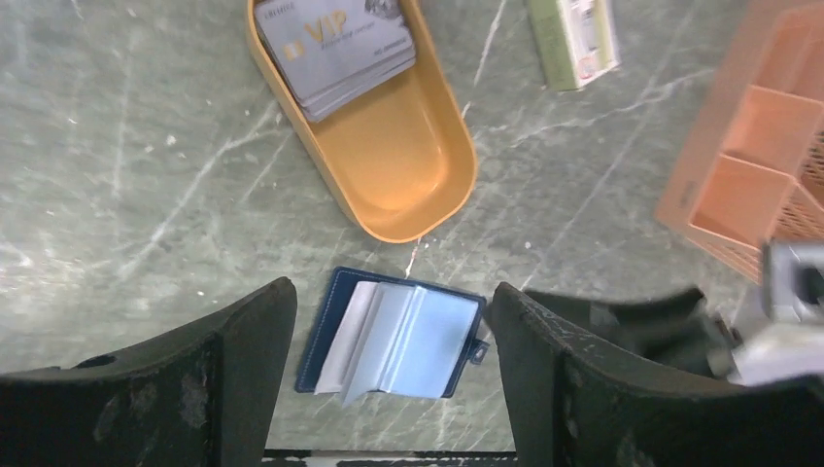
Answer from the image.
Centering the tool tip on the card holder seen at x=347, y=276 calls for a sideways translation of 4 centimeters to the left.
Measured along the approach axis, the fingertips are short of the card holder seen at x=347, y=276 by 9 centimeters.
